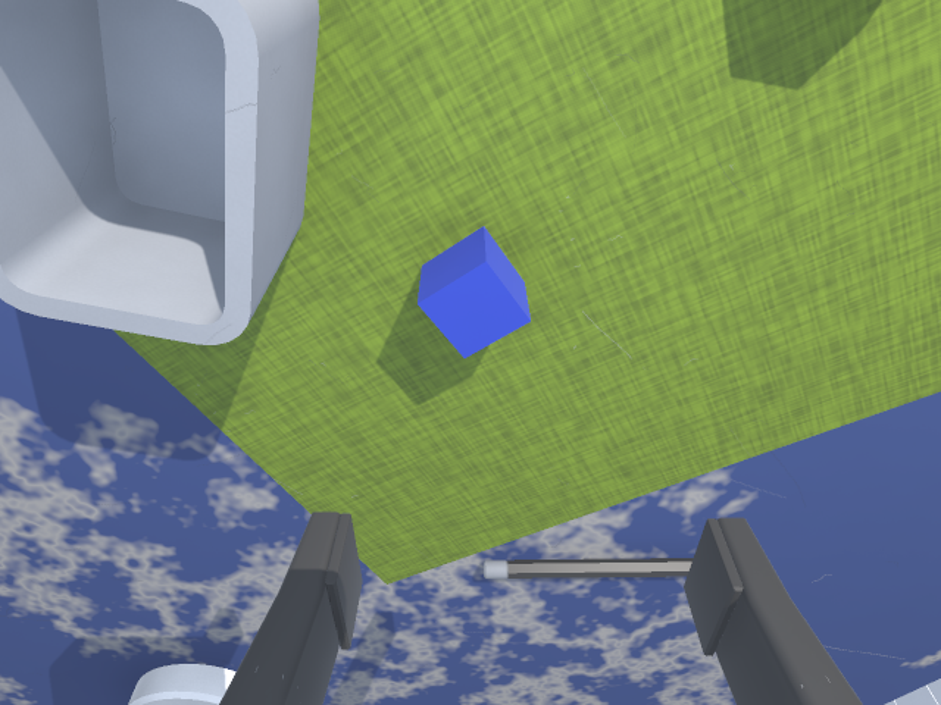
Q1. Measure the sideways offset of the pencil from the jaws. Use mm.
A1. About 50 millimetres to the right, I think.

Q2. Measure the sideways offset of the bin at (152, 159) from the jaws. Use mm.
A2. About 119 millimetres to the left, I think.

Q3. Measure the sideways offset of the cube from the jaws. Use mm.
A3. About 12 millimetres to the left, I think.

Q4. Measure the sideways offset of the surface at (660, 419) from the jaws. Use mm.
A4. About 73 millimetres to the right, I think.

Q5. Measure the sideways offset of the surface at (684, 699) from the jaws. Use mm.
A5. About 138 millimetres to the right, I think.

